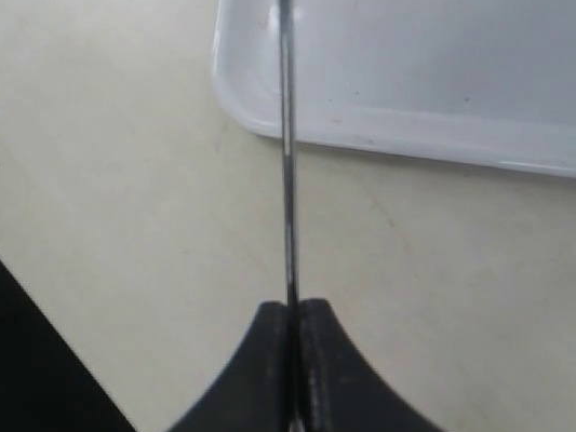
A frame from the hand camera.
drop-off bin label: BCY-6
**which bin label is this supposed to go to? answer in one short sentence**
it should go to the bin labelled BCY-6.

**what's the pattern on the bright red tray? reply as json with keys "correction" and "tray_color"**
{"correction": "the tray isn't red, it's plain white", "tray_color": "white"}

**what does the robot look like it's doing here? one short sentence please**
it seems to be holding a thin rod over a table near a tray.

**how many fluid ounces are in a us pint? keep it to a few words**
16 fluid ounces

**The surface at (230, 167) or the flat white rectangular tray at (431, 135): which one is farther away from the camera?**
the surface at (230, 167)

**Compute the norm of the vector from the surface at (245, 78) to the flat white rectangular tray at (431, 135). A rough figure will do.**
approximately 84 millimeters

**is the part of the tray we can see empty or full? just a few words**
it looks empty

